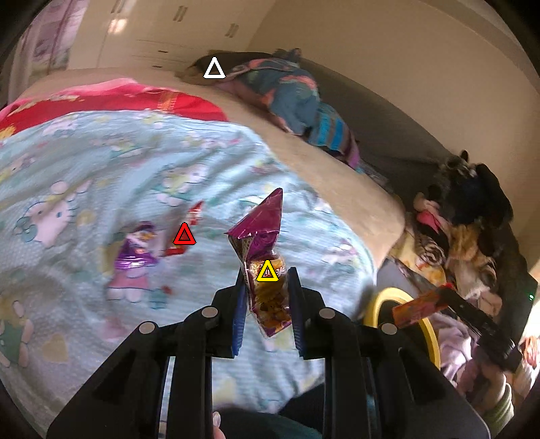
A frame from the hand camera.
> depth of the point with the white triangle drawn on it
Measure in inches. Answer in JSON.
{"result_in": 46}
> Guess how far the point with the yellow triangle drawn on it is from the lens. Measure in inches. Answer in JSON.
{"result_in": 4}
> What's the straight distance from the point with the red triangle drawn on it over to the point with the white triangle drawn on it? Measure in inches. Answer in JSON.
{"result_in": 59}
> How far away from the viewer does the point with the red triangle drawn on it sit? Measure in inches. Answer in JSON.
{"result_in": 10}
